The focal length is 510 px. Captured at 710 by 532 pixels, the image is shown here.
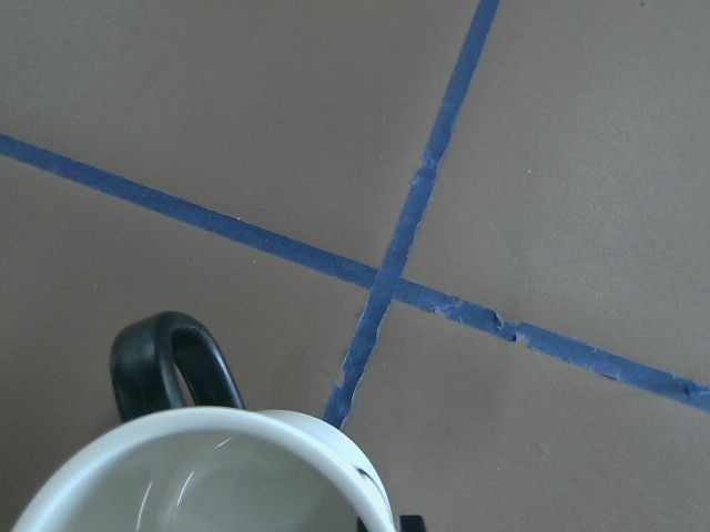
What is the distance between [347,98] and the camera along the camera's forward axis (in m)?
0.251

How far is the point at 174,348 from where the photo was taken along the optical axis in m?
0.179

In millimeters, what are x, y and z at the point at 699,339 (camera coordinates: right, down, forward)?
(141, 29, 210)

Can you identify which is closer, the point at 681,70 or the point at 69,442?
the point at 69,442

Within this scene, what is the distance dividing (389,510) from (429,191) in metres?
0.134

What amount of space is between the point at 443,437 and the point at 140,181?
17.8 centimetres

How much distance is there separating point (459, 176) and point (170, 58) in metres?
0.159

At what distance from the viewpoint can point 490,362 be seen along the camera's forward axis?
0.212 meters

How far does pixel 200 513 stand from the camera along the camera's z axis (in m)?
0.164

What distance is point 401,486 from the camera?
0.200 metres

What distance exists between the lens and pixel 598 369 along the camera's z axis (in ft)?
0.685

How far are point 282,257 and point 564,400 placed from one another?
0.432ft

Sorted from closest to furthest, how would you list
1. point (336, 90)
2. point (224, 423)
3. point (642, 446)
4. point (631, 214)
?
1. point (224, 423)
2. point (642, 446)
3. point (631, 214)
4. point (336, 90)

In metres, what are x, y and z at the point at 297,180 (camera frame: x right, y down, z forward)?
(-0.027, -0.041, 0.239)

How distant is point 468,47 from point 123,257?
0.194m

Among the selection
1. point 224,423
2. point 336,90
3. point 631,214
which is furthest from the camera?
point 336,90

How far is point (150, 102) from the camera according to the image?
25.5 cm

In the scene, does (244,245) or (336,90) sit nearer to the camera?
(244,245)

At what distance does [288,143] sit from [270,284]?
70mm

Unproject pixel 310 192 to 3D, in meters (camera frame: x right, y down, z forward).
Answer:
(-0.021, -0.035, 0.237)

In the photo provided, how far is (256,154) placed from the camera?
244mm

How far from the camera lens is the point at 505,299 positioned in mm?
219

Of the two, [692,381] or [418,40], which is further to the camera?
[418,40]
